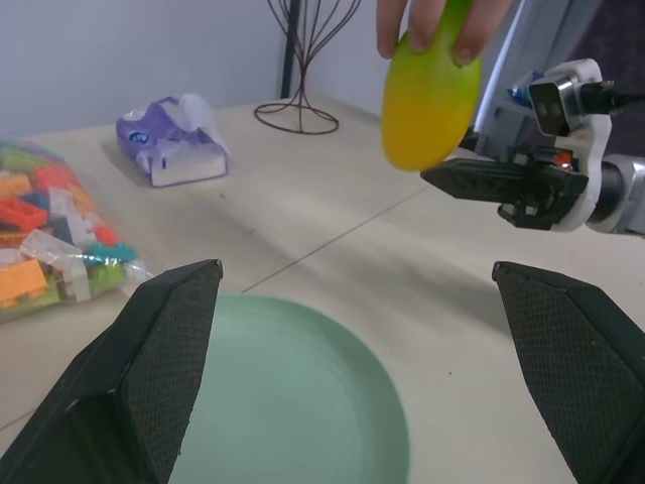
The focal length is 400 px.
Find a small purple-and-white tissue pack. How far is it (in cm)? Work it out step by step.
Position in the image: (171, 138)
Edge pixels: (133, 162), (216, 127)
Apparent span = sqrt((216 - 133)^2 + (162 - 127)^2) = 90 px
Physical span: about 10.0 cm
Depth = focal length * physical span / apparent span = 400 * 10.0 / 90 = 44.4 cm
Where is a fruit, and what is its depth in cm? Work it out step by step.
Position in the image: (430, 93)
Edge pixels: (425, 169), (436, 30)
Apparent span = sqrt((436 - 425)^2 + (169 - 30)^2) = 139 px
Physical span: about 8.4 cm
Depth = focal length * physical span / apparent span = 400 * 8.4 / 139 = 24.2 cm
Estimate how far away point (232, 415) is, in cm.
23.4
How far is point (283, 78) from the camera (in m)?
1.014
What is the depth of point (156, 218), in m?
0.391
